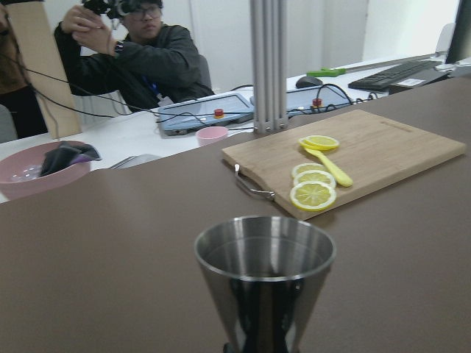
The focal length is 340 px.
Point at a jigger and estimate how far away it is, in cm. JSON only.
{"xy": [266, 265], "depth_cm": 14.5}
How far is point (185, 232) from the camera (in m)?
0.44
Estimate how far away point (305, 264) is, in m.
0.14
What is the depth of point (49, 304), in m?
0.36
